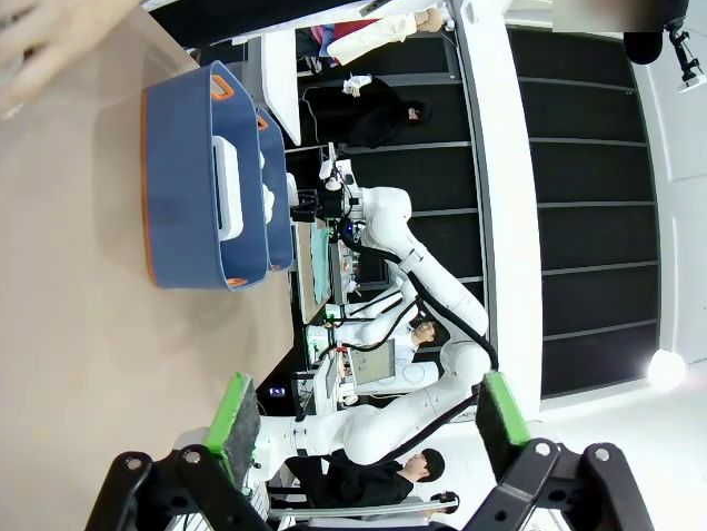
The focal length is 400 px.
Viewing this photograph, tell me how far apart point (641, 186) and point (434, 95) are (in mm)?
2823

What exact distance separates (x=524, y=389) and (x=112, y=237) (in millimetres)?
4734

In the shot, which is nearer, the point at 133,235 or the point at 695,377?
the point at 133,235

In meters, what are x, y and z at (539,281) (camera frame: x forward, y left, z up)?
(4.215, -2.109, -0.160)

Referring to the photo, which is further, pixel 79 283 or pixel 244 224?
pixel 244 224

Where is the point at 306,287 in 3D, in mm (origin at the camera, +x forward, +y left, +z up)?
(2248, 267, -124)

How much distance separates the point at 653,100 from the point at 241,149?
16.670 feet

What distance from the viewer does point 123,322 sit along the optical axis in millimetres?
373

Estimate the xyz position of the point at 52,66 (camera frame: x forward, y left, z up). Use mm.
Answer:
(257, 272, 184)

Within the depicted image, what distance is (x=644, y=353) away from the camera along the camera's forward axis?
4.005 metres

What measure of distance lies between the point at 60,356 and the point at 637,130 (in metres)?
5.484

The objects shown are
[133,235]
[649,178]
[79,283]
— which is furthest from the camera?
[649,178]

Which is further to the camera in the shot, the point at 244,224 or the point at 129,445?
the point at 244,224

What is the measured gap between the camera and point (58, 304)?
274 mm

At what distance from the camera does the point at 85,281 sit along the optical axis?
0.315 meters

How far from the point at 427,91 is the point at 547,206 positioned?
203.3cm

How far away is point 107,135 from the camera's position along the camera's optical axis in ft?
1.176

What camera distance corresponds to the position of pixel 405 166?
15.635ft

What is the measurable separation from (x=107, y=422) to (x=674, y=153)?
200.58 inches

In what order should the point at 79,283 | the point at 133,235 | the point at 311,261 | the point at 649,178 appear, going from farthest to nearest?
the point at 649,178, the point at 311,261, the point at 133,235, the point at 79,283

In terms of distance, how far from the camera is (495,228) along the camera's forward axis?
429.5 cm

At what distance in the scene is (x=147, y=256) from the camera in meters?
0.436

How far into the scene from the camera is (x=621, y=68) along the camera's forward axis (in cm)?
386.1
